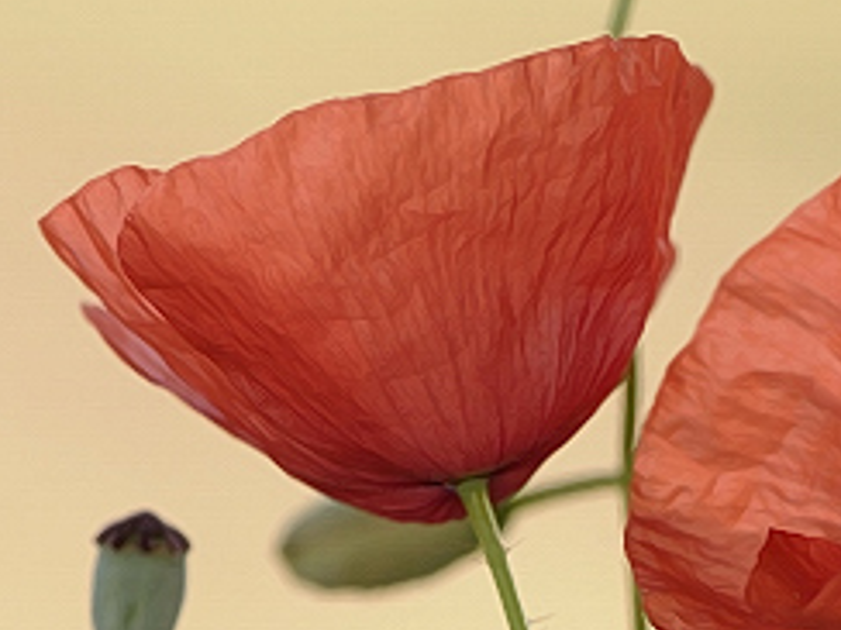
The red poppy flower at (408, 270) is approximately 52mm in width.
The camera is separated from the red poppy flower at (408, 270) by 404mm.
